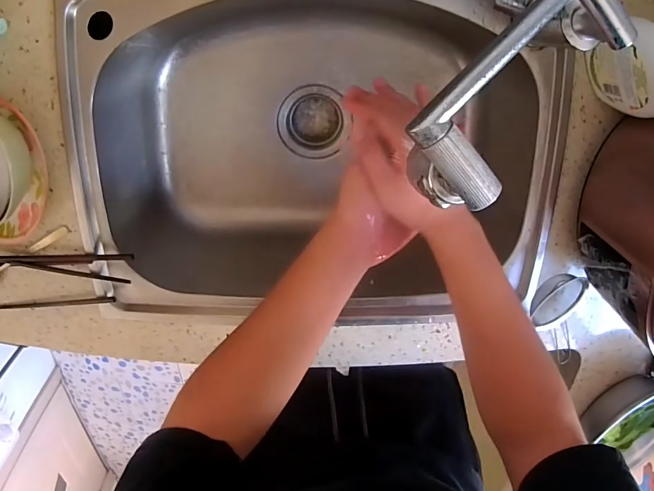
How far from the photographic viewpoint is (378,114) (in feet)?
1.269

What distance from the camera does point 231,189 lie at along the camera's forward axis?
65.1 centimetres

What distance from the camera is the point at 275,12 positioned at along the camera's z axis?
1.683ft

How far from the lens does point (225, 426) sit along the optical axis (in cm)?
34.1

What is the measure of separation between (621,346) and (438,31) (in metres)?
0.568

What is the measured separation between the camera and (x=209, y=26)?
0.518 metres

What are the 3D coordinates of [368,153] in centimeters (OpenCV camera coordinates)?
(3.7, -8.1, 38.0)

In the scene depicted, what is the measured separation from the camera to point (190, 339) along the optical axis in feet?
1.769

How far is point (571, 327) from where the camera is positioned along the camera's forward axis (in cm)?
55.3

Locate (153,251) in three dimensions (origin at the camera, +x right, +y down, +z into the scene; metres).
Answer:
(-0.212, 0.009, 0.504)

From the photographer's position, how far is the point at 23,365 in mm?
1358

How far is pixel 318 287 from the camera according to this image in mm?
389

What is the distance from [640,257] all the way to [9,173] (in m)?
0.670

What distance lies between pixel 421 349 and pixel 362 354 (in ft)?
0.252

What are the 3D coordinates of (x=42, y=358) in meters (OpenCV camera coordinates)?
(-1.176, 0.491, 1.489)
